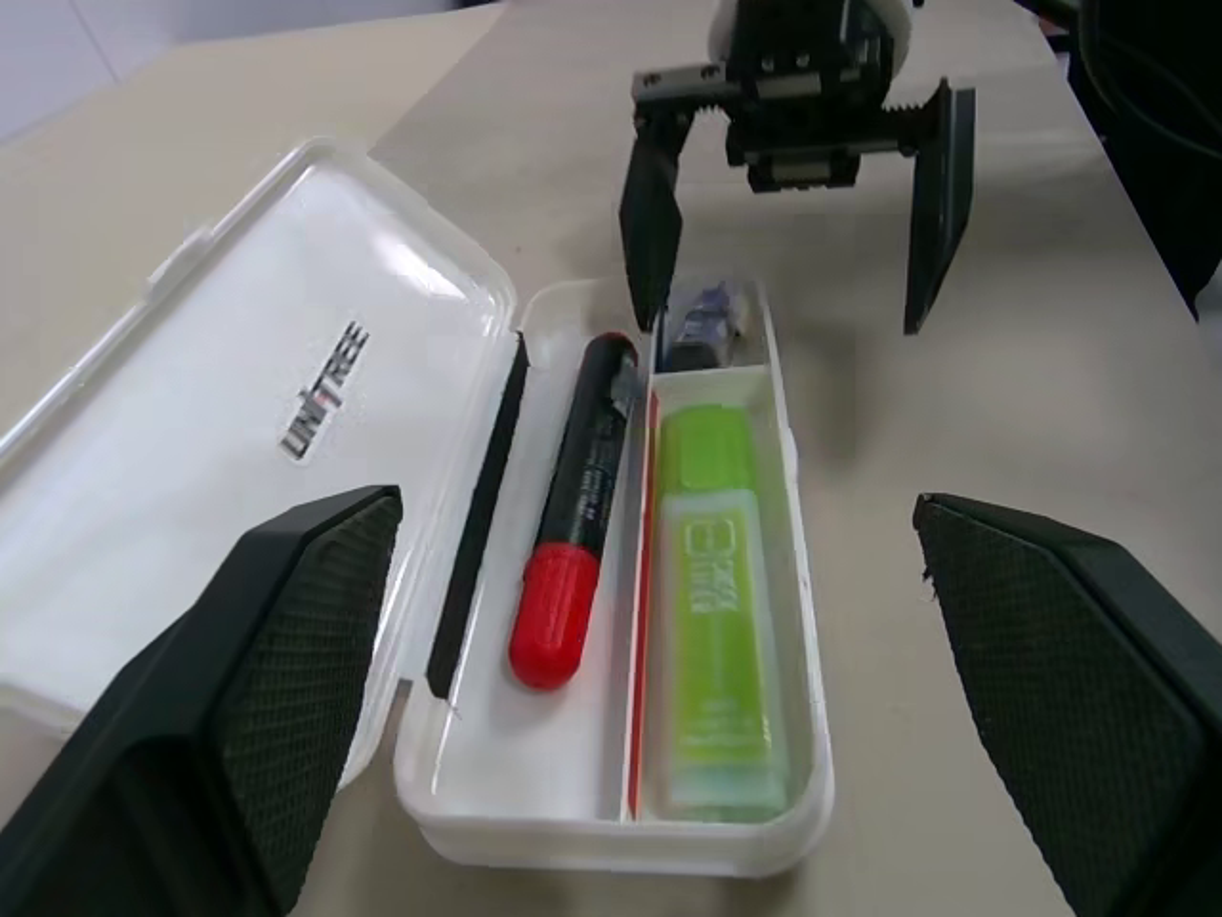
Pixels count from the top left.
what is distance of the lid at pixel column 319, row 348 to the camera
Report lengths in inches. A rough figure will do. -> 8 inches.
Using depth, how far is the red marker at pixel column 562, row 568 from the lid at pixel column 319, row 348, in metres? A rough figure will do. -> 0.08 metres.
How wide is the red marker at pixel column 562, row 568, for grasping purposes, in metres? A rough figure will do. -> 0.02 metres.
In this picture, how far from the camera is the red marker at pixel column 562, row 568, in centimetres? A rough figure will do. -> 19 centimetres.
